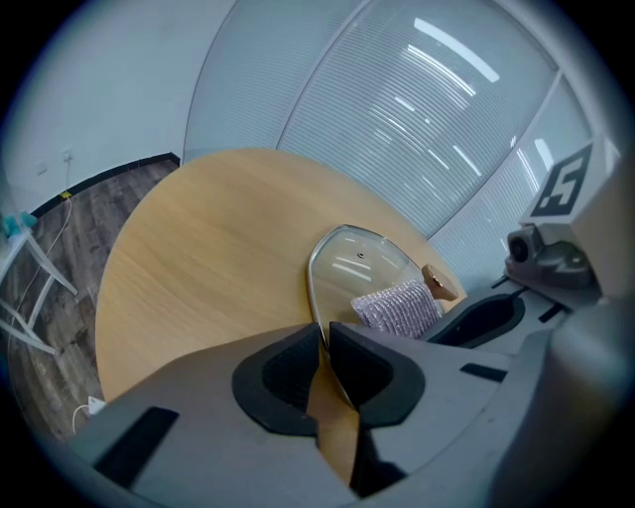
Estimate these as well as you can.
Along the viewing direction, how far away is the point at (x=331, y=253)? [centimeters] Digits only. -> 18.8
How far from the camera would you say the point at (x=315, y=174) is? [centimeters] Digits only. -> 39.7
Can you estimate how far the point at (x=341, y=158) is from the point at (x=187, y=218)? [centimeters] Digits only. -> 79.9
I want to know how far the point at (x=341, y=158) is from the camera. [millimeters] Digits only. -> 712
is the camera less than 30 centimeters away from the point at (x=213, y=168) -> Yes.
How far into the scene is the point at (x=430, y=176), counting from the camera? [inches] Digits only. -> 23.3
